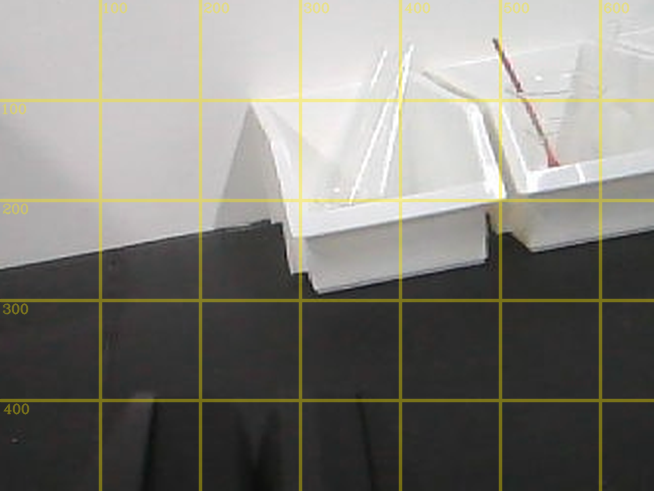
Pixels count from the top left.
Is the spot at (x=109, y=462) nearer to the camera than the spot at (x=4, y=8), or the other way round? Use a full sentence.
Of the spot at (x=4, y=8) and the spot at (x=109, y=462), the one in front from the camera's view is the spot at (x=109, y=462).

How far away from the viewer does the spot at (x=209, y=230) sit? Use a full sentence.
From where the picture was taken, the spot at (x=209, y=230) is about 0.902 m away.

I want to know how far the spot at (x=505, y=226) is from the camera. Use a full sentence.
Along the camera's viewing axis, the spot at (x=505, y=226) is 0.761 m out.

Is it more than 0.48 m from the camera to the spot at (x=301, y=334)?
Yes.

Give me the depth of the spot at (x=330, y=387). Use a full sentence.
The camera sees the spot at (x=330, y=387) at a depth of 0.569 m.

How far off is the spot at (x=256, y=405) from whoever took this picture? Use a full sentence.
The z-distance from the camera to the spot at (x=256, y=405) is 0.565 m.

